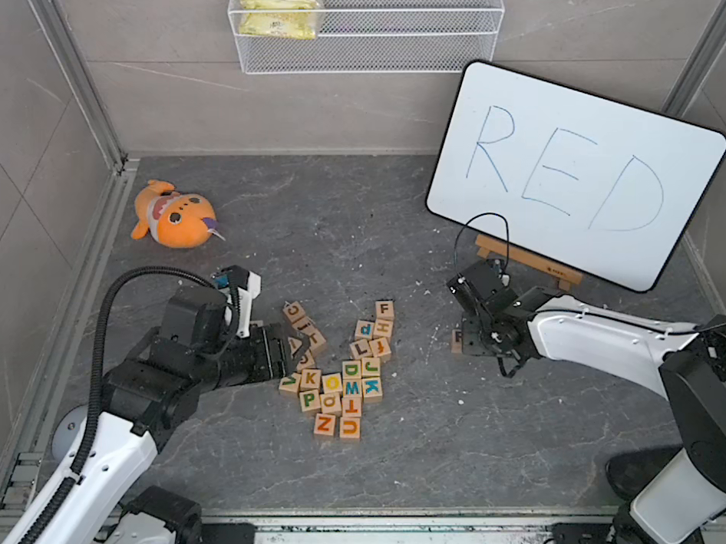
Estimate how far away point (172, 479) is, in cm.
81.8
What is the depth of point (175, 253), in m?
1.080
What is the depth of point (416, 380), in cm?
91.0
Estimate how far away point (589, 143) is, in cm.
91.1
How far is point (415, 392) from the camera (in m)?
0.897
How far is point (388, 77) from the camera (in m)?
1.112
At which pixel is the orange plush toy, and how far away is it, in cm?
(176, 219), 101.1 cm
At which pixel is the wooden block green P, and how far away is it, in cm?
(310, 400), 86.2 cm
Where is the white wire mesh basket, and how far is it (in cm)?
(277, 33), 88.2 cm
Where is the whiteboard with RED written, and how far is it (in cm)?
(608, 189), 92.2 cm
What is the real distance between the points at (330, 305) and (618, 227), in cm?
50.4
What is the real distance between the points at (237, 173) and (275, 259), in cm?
24.7
